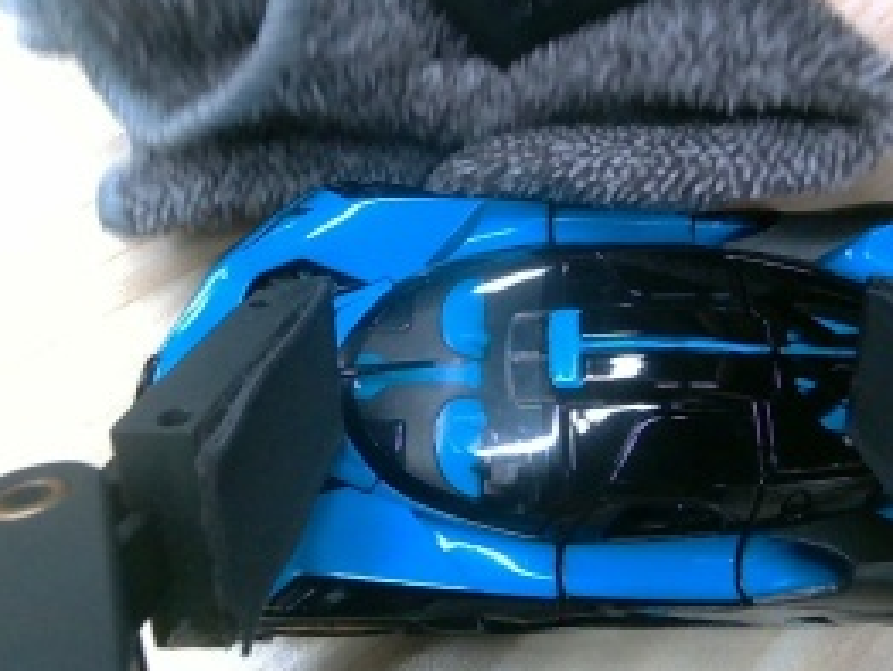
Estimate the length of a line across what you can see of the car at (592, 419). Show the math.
Real size ≈ 5.4 cm
Endpoints: (588, 211), (596, 623)
Apparent size = √((596 - 588)² + (623 - 211)²) = 412 px
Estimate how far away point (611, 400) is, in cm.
8.8
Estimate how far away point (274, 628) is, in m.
0.086
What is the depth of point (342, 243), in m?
0.103
